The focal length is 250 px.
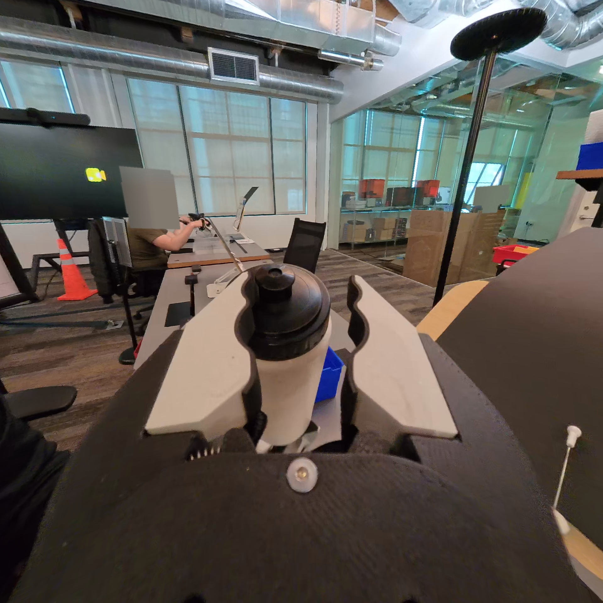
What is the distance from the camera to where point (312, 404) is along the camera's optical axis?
0.652 feet

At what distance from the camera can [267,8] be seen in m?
2.477

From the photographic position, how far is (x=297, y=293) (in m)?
0.144

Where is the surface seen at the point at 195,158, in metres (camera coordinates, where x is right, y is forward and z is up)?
(-1.908, 4.553, 2.574)

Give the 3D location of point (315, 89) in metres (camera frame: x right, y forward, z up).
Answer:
(0.229, 4.147, 3.477)

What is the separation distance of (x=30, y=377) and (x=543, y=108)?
6568 millimetres

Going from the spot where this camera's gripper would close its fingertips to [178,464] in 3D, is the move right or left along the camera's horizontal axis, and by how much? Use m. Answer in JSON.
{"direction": "left", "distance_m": 0.027}

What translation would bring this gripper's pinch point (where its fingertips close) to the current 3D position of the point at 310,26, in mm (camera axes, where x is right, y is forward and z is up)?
(90, 2517, 2890)

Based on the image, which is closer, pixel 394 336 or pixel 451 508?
pixel 451 508

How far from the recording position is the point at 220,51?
3439 millimetres

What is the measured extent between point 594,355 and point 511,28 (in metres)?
1.790

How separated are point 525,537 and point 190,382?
0.079 metres

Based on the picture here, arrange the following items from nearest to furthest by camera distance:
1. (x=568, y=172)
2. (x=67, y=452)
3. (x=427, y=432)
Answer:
(x=427, y=432) < (x=67, y=452) < (x=568, y=172)

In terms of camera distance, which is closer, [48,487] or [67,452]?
[48,487]

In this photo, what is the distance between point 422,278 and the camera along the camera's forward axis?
347.5cm

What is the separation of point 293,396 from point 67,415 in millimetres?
1947

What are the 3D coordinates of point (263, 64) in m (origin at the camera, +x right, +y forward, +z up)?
(-0.619, 4.070, 3.812)

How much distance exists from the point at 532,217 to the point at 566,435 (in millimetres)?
4554

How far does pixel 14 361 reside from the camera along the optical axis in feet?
6.400

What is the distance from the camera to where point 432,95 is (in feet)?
14.166

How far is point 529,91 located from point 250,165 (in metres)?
4.470

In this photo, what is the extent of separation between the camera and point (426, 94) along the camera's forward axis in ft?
14.121

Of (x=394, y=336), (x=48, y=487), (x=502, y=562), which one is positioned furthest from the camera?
(x=48, y=487)

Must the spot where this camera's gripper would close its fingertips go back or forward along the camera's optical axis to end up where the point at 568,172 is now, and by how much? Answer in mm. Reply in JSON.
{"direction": "forward", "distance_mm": 955}

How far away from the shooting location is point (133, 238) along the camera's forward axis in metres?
1.976

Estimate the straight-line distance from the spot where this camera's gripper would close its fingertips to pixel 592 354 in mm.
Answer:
381

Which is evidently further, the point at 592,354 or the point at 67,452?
the point at 67,452
